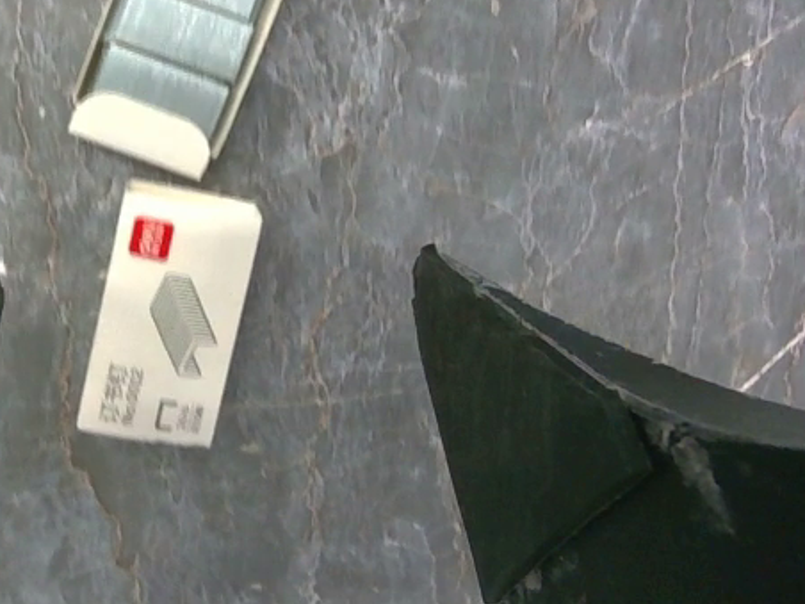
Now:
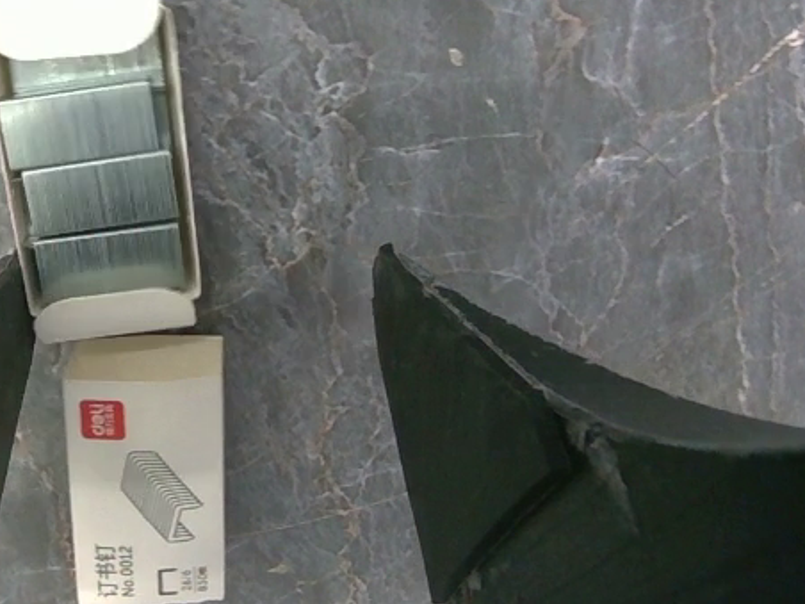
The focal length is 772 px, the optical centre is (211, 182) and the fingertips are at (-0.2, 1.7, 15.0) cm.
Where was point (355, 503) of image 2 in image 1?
[331, 395]
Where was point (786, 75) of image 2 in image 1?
[737, 88]
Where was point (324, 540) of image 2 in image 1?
[297, 427]
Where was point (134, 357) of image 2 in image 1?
[190, 190]
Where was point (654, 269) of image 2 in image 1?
[614, 229]
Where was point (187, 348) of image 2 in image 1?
[236, 194]
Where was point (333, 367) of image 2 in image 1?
[342, 258]
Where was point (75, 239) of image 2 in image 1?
[144, 60]
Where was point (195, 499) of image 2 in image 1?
[211, 337]
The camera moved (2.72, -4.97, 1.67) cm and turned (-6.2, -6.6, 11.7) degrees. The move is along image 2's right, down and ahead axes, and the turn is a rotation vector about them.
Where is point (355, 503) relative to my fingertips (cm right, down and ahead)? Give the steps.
Match in image 1: (331, 395)
Lens distortion: small
With the camera's turn undone = (331, 395) rotated by (6.2, 6.6, -11.7) degrees = (453, 275)
Disparity in y = 275 − 503 = -228 px
Pixels from centre = 275 − 182 = 93 px
Depth = (focal length × move down − pixels from centre × move ahead) ÷ disparity = (772 × (-4.97) − 93 × 1.67) ÷ (-228) = (-3836.84 − 155.31) ÷ (-228) = -3992.15 ÷ (-228) = 17.5 cm
Right of the camera = (x − centre x) × depth ÷ focal length = (355 − 211) × 17.5 ÷ 772 = 3.3 cm
Down from the camera = (y − centre y) × depth ÷ focal length = (503 − 182) × 17.5 ÷ 772 = 7.3 cm
From the fingertips = (right, down, depth) − fingertips = (3.3, 7.3, 17.5) − (-0.2, 1.7, 15.0) = (3.5, 5.6, 2.5) cm
Is that point where the fingertips would close? no
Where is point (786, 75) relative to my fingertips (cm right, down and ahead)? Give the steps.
Match in image 1: (737, 88)
Lens distortion: small
With the camera's turn undone = (737, 88) rotated by (6.2, 6.6, -11.7) degrees = (853, -139)
Disparity in y = -139 − 75 = -214 px
Pixels from centre = -139 − 182 = -321 px
Depth = (focal length × move down − pixels from centre × move ahead) ÷ disparity = (772 × (-4.97) − (-321) × 1.67) ÷ (-214) = (-3836.84 − (-536.07)) ÷ (-214) = -3300.77 ÷ (-214) = 15.4 cm
Right of the camera = (x − centre x) × depth ÷ focal length = (786 − 211) × 15.4 ÷ 772 = 11.5 cm
Down from the camera = (y − centre y) × depth ÷ focal length = (75 − 182) × 15.4 ÷ 772 = -2.1 cm
From the fingertips = (right, down, depth) − fingertips = (11.5, -2.1, 15.4) − (-0.2, 1.7, 15.0) = (11.7, -3.8, 0.4) cm
Is that point where the fingertips would close? no
